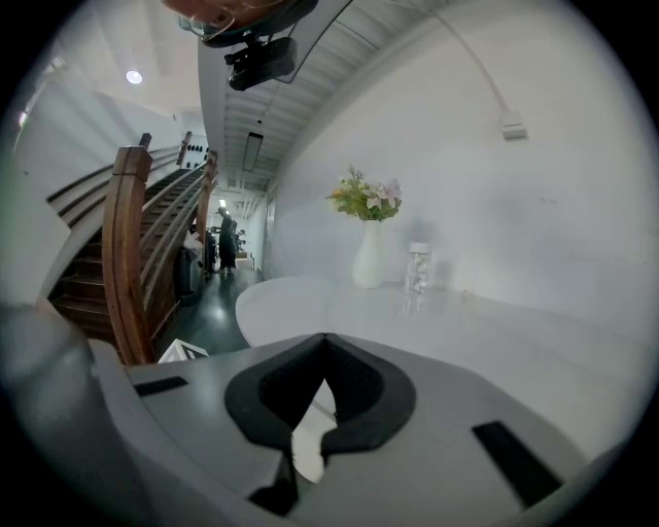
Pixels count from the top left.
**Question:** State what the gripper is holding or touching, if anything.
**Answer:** The gripper does not appear to be holding anything.

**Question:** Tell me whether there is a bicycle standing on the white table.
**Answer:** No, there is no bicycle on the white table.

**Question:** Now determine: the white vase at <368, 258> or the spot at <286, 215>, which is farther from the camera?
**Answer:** the spot at <286, 215>

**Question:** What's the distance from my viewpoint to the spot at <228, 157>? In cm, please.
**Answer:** 264.2 cm

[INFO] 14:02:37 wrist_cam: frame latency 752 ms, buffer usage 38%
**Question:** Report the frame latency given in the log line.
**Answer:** The frame latency is 752 ms.

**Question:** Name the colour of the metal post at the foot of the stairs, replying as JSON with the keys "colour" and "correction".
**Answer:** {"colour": "brown", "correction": "The post at the foot of the stairs looks wooden, not metal."}

